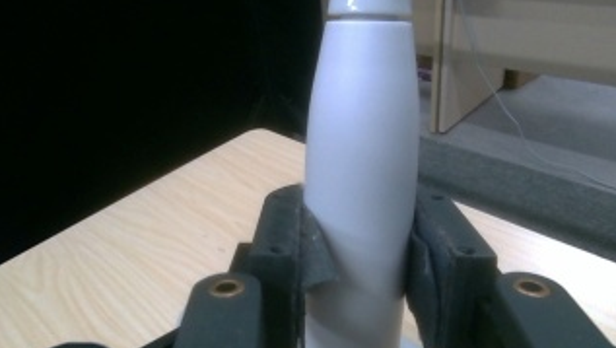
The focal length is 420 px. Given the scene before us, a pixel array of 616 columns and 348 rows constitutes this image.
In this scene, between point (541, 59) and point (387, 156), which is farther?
point (541, 59)

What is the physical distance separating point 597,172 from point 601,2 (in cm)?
57.8

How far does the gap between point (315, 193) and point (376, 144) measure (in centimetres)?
1.6

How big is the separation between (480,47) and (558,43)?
254 mm

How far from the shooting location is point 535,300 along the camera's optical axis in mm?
64

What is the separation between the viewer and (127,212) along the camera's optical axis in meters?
0.520

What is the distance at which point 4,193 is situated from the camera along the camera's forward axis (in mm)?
854

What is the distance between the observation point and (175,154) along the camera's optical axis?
1.188 metres

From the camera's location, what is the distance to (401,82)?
3.26 inches

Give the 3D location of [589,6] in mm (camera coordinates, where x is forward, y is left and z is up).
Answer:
(1240, -828, 491)

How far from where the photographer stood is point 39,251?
479 mm

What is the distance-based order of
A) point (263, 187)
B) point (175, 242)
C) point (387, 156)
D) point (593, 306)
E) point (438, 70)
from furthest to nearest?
point (438, 70), point (263, 187), point (175, 242), point (593, 306), point (387, 156)

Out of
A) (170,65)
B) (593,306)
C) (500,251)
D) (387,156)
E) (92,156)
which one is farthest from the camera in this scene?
(170,65)

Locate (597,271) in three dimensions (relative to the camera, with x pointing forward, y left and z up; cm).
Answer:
(35.8, -25.2, -8.4)

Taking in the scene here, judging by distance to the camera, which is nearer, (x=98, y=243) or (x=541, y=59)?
(x=98, y=243)

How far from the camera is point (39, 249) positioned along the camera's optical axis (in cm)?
48.3

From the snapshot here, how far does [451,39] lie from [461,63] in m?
0.165

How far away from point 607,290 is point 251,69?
1148 mm

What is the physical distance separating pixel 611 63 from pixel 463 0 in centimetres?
50.7

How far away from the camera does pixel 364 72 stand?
0.267 feet

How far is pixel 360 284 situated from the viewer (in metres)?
0.089

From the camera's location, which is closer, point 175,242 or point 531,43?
point 175,242

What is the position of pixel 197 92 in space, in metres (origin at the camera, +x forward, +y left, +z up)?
(1.192, 0.309, 0.227)
